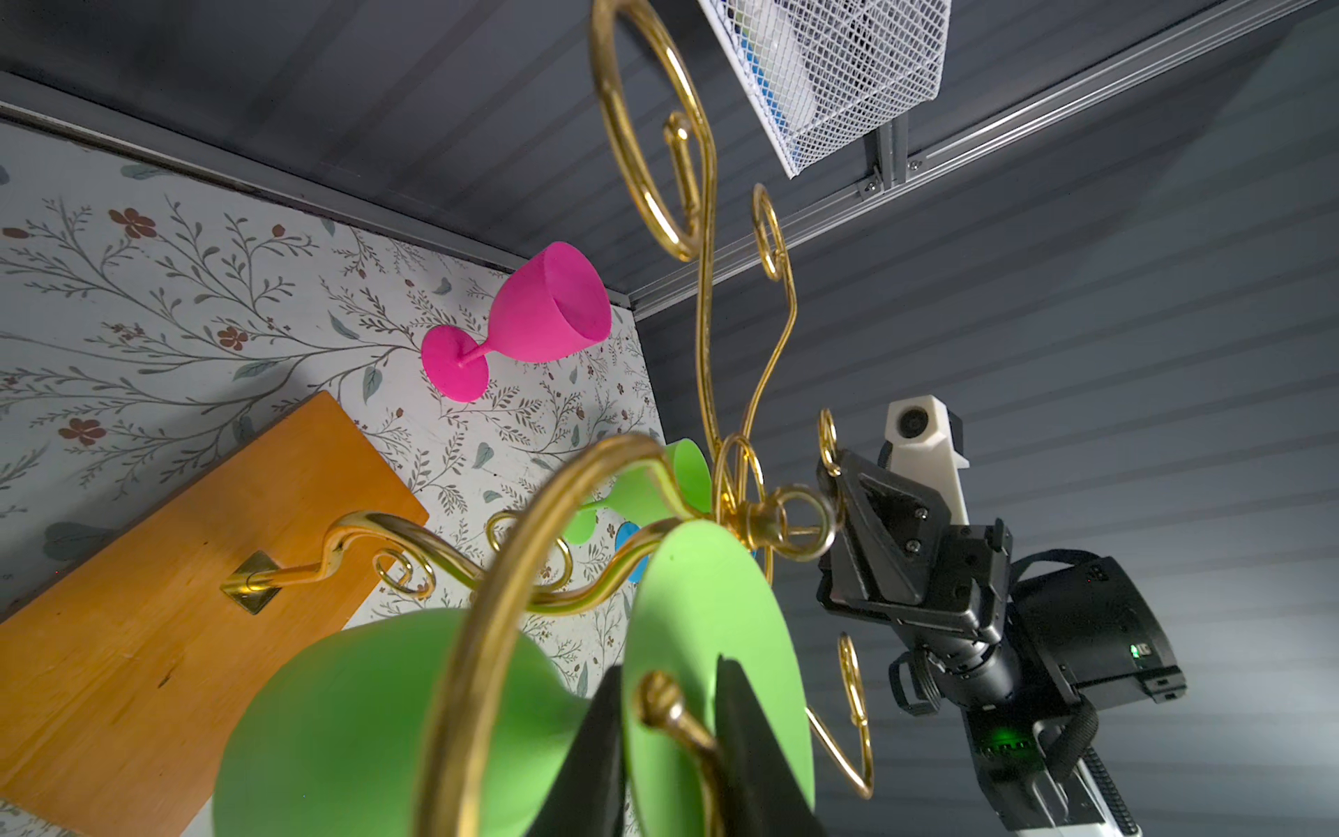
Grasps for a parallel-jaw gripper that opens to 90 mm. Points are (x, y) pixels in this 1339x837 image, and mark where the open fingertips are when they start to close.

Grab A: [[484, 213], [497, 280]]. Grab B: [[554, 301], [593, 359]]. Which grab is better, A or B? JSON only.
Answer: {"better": "B", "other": "misses"}

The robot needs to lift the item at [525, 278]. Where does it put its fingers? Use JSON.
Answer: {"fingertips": [[506, 271], [573, 364]]}

